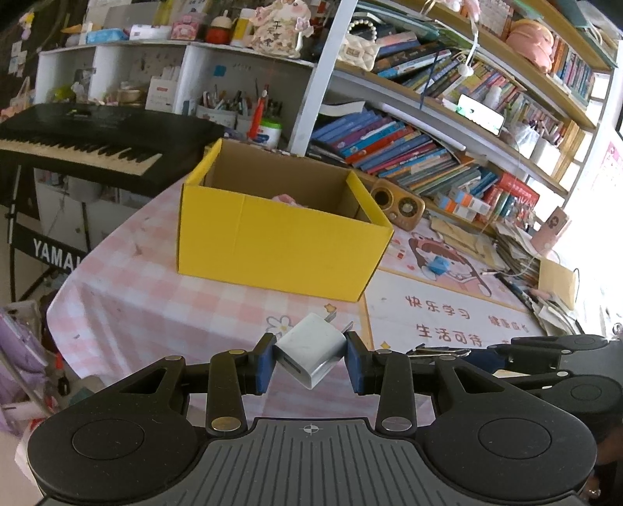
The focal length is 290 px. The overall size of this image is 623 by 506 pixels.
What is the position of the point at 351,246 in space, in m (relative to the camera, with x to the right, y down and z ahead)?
(0.044, -0.025, 0.327)

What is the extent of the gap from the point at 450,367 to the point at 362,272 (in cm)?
27.2

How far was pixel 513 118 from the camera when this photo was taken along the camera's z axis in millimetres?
633

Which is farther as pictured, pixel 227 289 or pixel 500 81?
pixel 500 81

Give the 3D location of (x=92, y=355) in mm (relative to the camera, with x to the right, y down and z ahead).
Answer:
(-336, 133, 335)

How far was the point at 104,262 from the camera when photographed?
0.290m

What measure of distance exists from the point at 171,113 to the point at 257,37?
332 mm

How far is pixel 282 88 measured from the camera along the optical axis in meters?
0.858

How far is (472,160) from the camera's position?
30.20 inches

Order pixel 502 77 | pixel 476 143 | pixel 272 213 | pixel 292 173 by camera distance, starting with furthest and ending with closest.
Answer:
1. pixel 476 143
2. pixel 502 77
3. pixel 292 173
4. pixel 272 213

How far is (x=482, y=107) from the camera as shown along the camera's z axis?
2.096 ft

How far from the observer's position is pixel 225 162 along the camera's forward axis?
44.4 centimetres

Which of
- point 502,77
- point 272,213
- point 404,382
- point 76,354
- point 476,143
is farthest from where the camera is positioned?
point 476,143

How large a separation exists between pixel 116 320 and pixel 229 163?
30.3 cm

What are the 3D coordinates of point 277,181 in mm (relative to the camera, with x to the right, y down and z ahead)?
(-60, -149, 477)

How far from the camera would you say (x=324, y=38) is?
578 millimetres

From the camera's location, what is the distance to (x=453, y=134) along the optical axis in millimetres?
823

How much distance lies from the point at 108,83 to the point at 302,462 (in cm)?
124.2

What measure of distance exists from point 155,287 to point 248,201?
14.4 centimetres

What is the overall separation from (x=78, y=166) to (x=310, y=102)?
581mm

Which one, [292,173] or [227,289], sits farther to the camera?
[292,173]

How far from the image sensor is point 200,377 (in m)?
0.087
